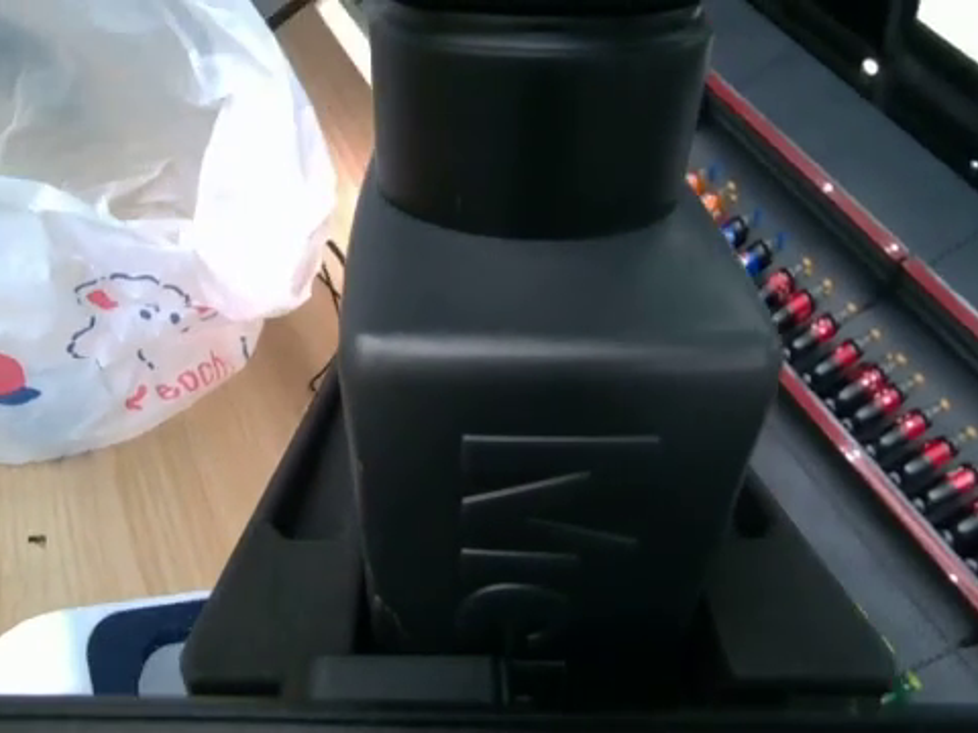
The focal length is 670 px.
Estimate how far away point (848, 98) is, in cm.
203.9
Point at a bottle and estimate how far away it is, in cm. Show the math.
Pixel: (889, 446)
Edges: (875, 459), (927, 407)
Span in the image = √((927 - 875)² + (459 - 407)²) = 74 px
Physical span ≈ 17.7 cm
Depth = focal length · physical span / span in the image = 670 · 17.7 / 74 = 160.3 cm
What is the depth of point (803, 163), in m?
1.847
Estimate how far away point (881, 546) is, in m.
1.554
